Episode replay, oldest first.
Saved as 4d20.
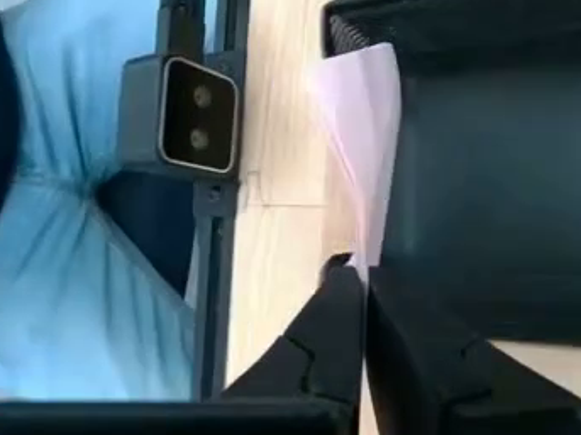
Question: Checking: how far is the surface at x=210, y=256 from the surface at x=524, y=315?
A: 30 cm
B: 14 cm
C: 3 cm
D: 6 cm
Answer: B

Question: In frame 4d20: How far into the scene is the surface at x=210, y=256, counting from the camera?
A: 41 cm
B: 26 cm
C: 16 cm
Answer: B

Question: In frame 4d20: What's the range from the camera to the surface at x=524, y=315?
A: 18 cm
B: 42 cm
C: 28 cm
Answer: A

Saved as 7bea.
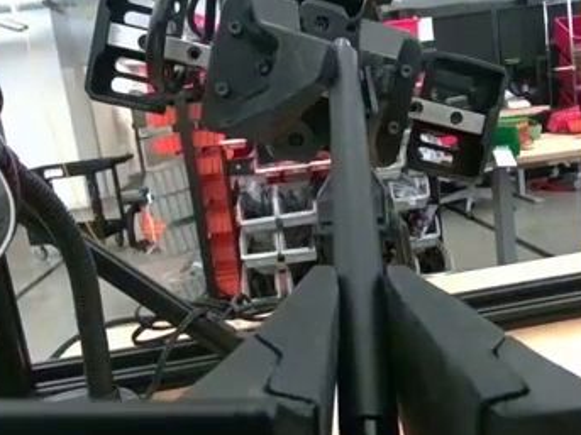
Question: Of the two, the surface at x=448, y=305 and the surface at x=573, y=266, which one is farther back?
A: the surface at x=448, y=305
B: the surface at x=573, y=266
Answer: B

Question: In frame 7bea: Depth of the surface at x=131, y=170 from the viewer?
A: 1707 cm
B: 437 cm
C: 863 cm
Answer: B

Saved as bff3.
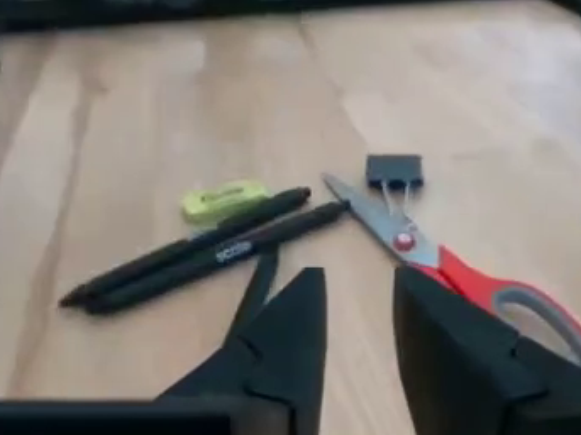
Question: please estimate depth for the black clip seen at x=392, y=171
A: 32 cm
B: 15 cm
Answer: A

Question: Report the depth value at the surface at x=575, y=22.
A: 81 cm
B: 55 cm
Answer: B

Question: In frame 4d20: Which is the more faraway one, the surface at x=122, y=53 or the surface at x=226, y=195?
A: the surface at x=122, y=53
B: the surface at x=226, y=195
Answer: A

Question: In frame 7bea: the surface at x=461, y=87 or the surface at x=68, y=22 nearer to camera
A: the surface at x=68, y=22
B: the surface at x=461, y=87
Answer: B

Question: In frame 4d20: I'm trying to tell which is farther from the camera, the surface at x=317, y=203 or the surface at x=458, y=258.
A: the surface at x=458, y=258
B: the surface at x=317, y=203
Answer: B

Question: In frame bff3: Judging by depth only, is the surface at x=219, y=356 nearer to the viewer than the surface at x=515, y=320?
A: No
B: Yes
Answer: B

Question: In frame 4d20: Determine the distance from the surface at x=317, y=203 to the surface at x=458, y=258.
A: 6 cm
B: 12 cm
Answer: A

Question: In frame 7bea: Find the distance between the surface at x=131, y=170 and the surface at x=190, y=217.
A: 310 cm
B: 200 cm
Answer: B

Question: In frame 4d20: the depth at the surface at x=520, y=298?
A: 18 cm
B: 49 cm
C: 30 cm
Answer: A

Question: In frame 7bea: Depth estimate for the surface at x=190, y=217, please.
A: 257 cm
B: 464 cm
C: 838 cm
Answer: A

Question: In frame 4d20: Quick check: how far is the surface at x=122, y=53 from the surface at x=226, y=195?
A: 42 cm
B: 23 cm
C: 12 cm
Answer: A

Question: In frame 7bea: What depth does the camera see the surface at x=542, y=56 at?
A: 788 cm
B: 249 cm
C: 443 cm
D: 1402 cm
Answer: C

